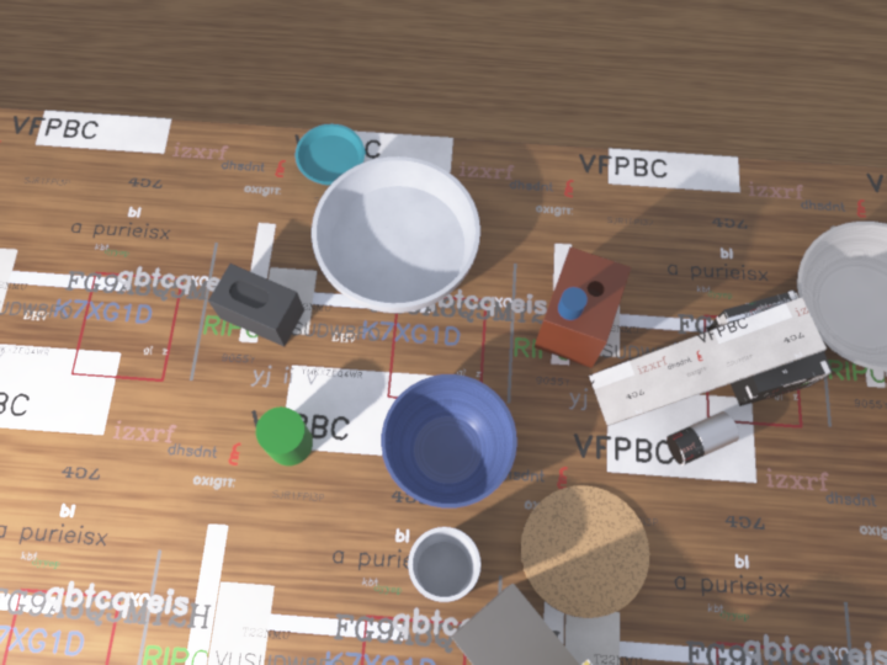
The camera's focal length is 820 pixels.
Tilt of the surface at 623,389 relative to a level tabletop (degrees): 22
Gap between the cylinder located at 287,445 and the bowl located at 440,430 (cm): 5.7
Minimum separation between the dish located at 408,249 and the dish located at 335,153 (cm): 1.2
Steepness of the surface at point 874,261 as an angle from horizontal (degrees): 32
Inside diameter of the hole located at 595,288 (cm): 1.3
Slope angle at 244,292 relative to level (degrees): 0
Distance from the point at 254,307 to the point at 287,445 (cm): 12.1
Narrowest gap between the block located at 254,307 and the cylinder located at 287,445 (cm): 6.4
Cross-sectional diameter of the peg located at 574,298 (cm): 1.9
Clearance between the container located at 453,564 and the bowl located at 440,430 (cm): 1.6
